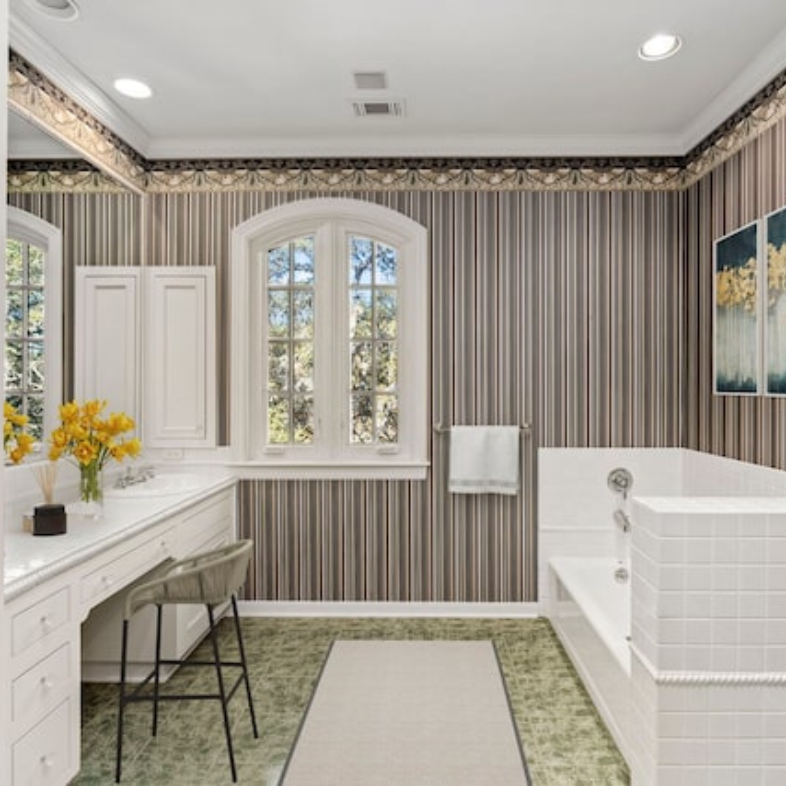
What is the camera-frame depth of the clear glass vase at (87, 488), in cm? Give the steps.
Edges: (93, 465), (88, 517)
Actual size across the line of sight ≈ 20.4 cm
Size in pixels = √((93 − 88)² + (517 − 465)²) = 52 px
Focal length ≈ 670 px
Distance from the camera = focal length × actual size / size in pixels = 670 × 20.4 / 52 = 262.8 cm
